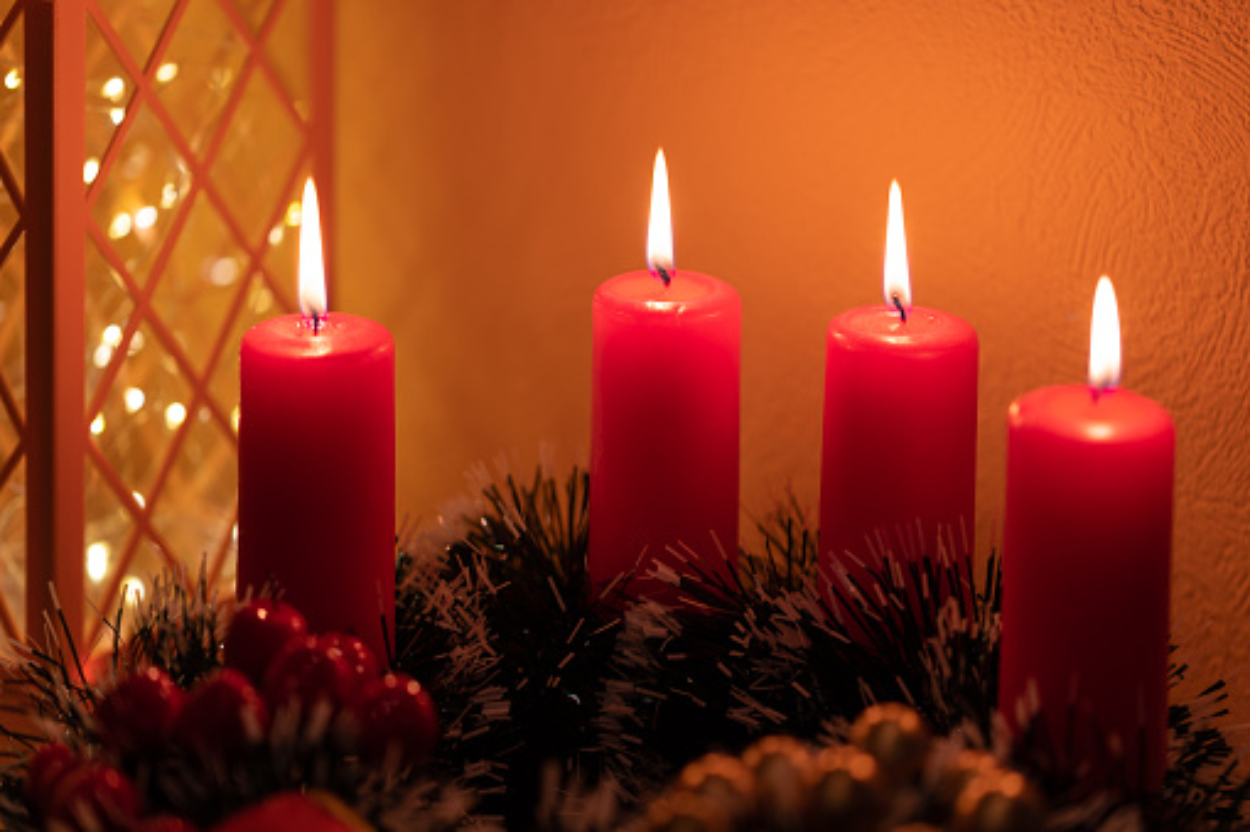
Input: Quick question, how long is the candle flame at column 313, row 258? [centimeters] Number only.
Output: 5.0
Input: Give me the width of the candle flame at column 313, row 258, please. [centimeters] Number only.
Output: 0.7
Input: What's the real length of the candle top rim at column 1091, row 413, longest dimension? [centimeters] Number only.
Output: 4.8
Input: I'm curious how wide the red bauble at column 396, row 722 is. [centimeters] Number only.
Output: 2.3
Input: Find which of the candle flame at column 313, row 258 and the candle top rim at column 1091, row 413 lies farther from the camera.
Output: candle flame
